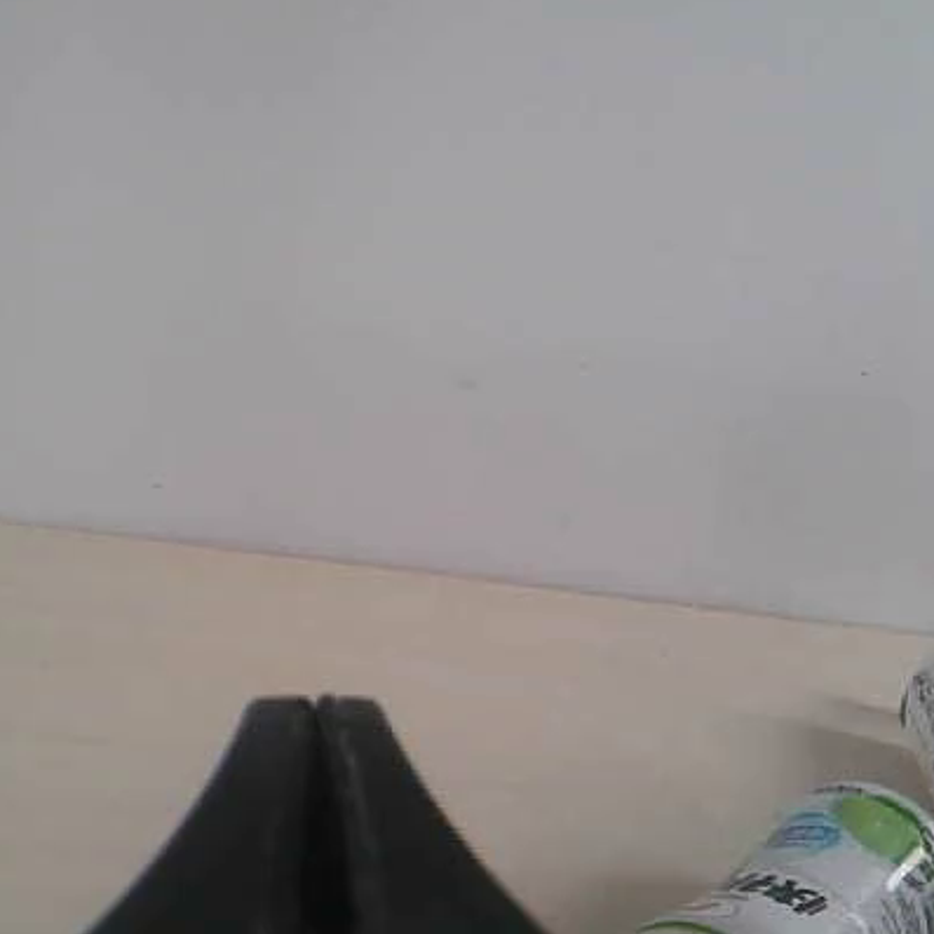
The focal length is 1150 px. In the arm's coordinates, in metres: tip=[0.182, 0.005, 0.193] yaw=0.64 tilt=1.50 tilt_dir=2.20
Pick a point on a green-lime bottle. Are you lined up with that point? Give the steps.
Green-lime bottle: pixel (796, 925)
Going straight down, the gripper lands: below the picture
Offset right in the picture ≈ 0.180 m
Offset up in the picture ≈ 0.179 m
Picture right, in the arm's axes = (cos(yaw), sin(yaw)) = (cos(0.64), sin(0.64)) = (0.802, 0.597)
Picture up, in the arm's axes = (-sin(yaw), cos(yaw)) = (-0.597, 0.802)
Move = offset right · picture right + offset up · picture up = 0.180 · (0.802, 0.597) + 0.179 · (-0.597, 0.802) = (0.037, 0.251) m
New position = tip + move = (0.182, 0.005) + (0.037, 0.251) = (0.219, 0.256) m
Distance to move = √(0.037² + 0.251²) = 0.254 m
Lined up (within 0.02 m)? 0.254 ≥ 0.02, so no
